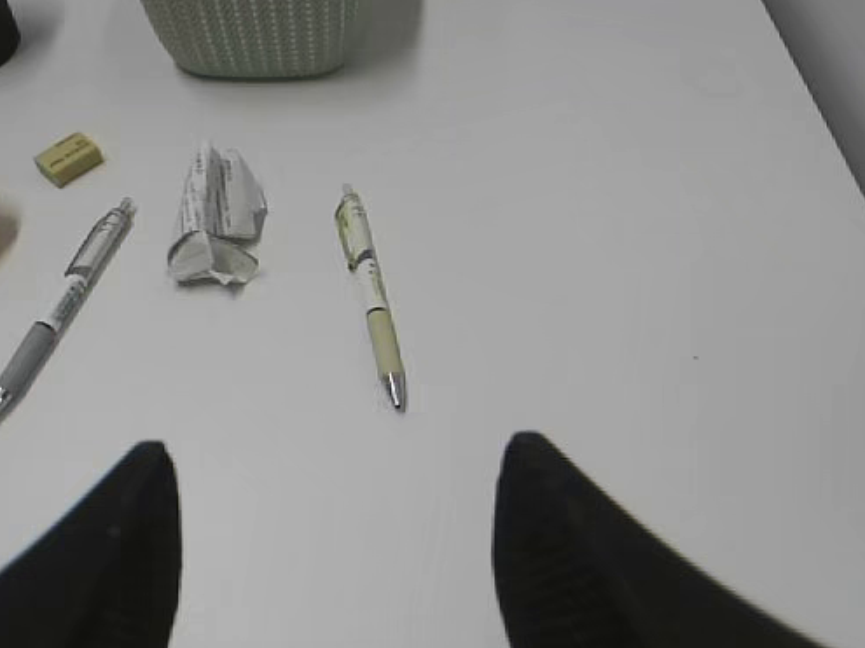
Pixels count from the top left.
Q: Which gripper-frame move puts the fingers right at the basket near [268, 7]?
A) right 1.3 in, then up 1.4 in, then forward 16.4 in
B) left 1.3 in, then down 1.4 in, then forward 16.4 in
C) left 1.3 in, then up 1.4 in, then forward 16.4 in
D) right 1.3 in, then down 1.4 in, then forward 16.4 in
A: C
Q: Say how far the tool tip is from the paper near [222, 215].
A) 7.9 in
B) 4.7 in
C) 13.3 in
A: C
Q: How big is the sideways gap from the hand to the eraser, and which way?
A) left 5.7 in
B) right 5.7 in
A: A
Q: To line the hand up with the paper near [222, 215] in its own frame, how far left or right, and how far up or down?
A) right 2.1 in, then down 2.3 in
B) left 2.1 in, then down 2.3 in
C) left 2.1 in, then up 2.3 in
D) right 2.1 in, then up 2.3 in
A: B
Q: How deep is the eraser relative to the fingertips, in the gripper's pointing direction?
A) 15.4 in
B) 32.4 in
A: A
